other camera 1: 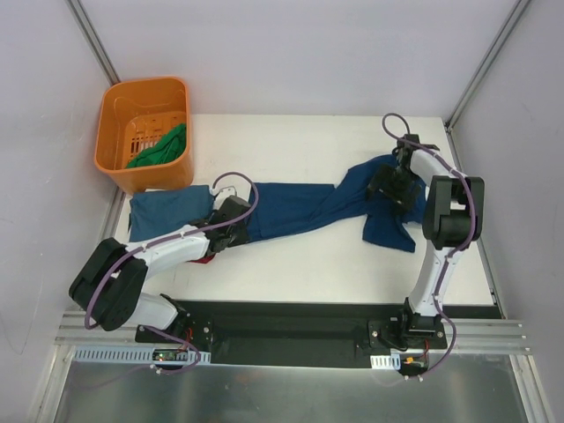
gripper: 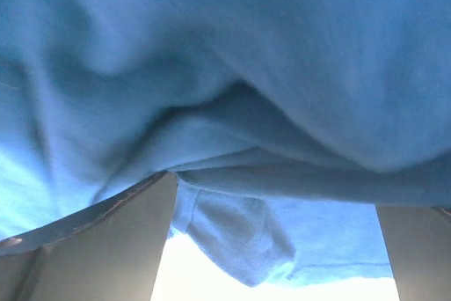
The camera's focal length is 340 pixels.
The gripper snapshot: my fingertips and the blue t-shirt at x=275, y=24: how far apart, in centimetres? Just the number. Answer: 7.7
